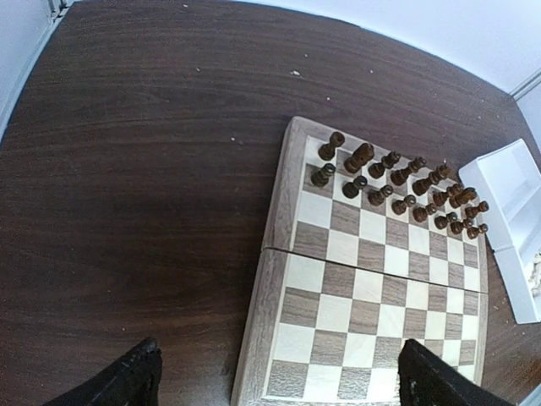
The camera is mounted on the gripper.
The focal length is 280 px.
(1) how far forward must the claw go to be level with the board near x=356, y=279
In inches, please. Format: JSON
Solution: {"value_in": 5}
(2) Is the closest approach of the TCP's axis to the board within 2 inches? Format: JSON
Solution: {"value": false}
